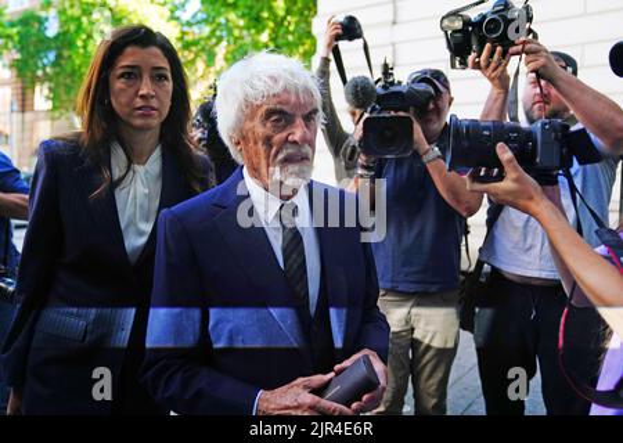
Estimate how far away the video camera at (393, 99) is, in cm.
216.4
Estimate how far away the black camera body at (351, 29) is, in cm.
298.4
